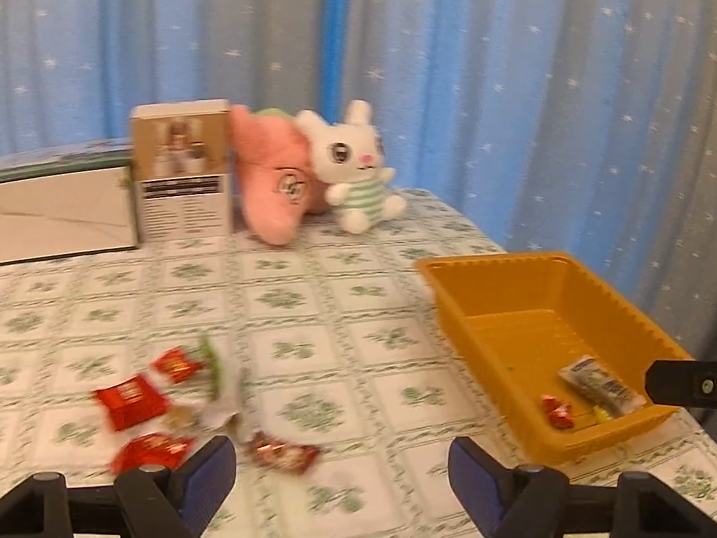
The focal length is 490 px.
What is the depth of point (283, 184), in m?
0.652
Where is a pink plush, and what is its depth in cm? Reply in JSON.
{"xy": [282, 187], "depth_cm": 64.9}
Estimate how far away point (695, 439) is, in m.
0.372
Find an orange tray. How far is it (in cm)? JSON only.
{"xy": [520, 316], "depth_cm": 53.7}
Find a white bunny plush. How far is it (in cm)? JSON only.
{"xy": [347, 154], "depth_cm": 63.2}
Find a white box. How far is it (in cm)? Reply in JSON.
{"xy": [180, 142], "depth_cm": 58.2}
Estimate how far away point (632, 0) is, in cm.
68.0
